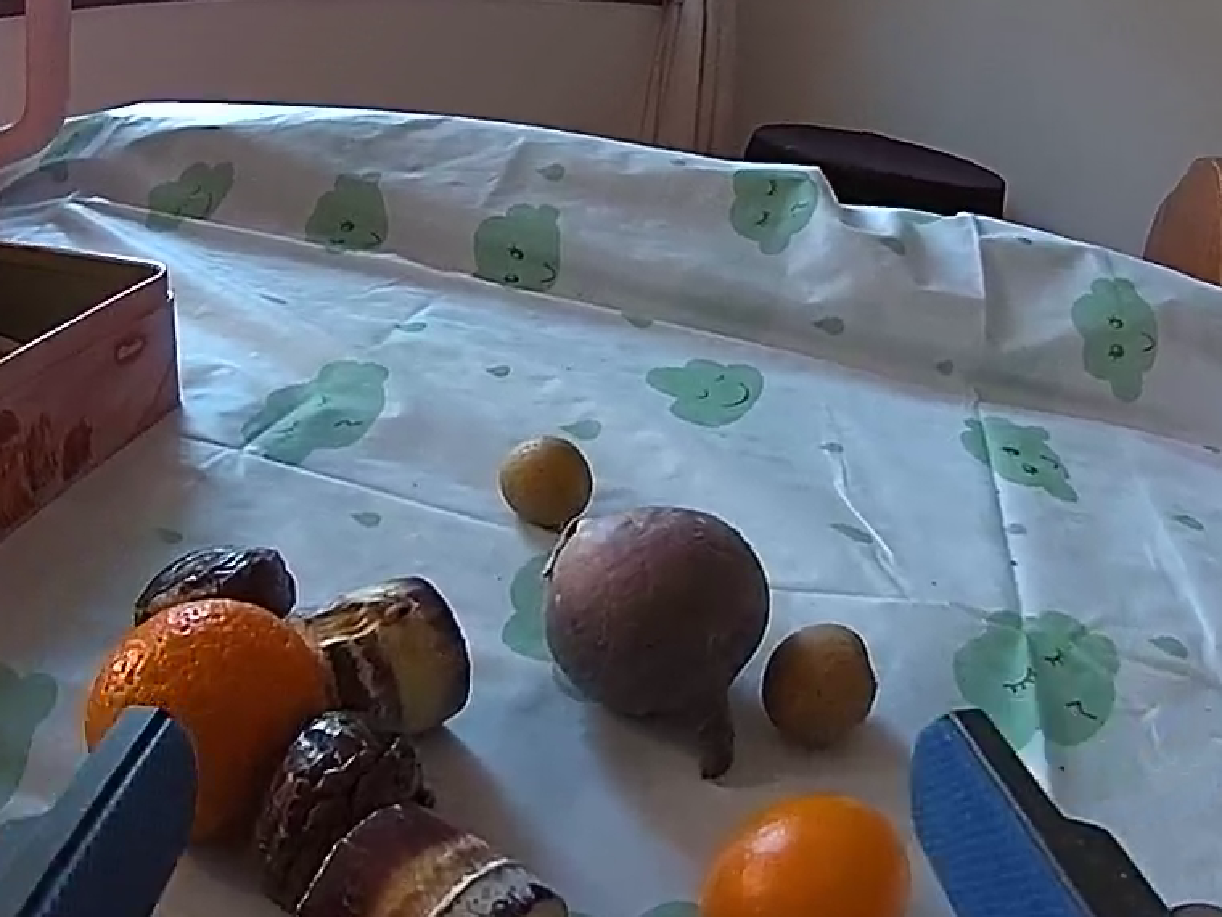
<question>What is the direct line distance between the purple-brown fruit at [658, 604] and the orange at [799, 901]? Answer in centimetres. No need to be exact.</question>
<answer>roughly 7 centimetres</answer>
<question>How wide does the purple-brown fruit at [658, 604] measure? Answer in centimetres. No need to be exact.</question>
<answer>That'd be about 4 centimetres.</answer>
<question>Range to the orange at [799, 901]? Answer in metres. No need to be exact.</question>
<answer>Depth: 0.14 metres.</answer>
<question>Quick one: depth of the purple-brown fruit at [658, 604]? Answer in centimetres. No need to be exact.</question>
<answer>I'd estimate 19 centimetres.</answer>
